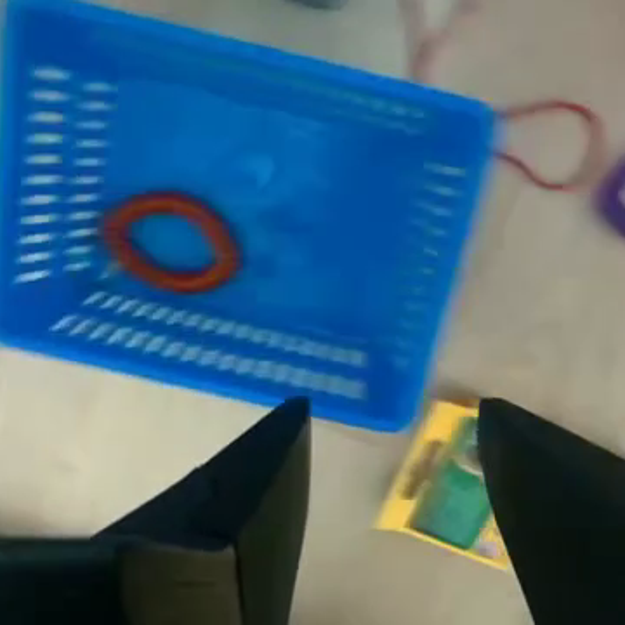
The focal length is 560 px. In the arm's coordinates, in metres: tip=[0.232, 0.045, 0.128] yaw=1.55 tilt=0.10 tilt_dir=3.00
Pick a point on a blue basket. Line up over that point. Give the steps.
Blue basket: pixel (254, 174)
Spot straight below the gripper: (366, 284)
Offset right in the image ~ -0.046 m
Offset up in the image ~ 0.046 m
Image right, in the arm's axes = (cos(yaw), sin(yaw)) = (cos(1.55), sin(1.55)) = (0.021, 1.000)
Image up, in the arm's axes = (-sin(yaw), cos(yaw)) = (-1.000, 0.021)
Move = offset right * image right + offset up * image up = -0.046 * (0.021, 1.000) + 0.046 * (-1.000, 0.021) = (-0.047, -0.045) m
Goal = tip + move = (0.232, 0.045) + (-0.047, -0.045) = (0.185, 0.000) m
Distance to move = sqrt((-0.047)**2 + (-0.045)**2) = 0.065 m
Lined up to begin with (within 0.02 m)? 0.065 >= 0.02, so no
